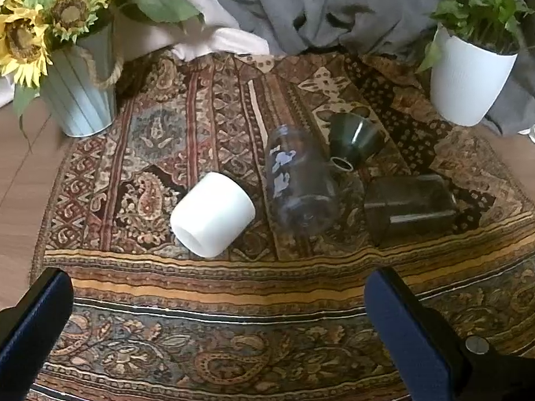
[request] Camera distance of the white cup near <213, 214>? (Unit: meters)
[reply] approx. 0.346 m
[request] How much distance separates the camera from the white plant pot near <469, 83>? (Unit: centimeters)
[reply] approx. 40.0 cm
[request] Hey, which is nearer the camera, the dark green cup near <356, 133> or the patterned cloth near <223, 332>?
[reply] the patterned cloth
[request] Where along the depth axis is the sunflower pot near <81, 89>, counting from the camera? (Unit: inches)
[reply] approx. 18.1 in
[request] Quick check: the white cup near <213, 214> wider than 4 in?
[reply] no
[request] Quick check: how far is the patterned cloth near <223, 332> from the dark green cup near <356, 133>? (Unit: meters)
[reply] approx. 0.291 m
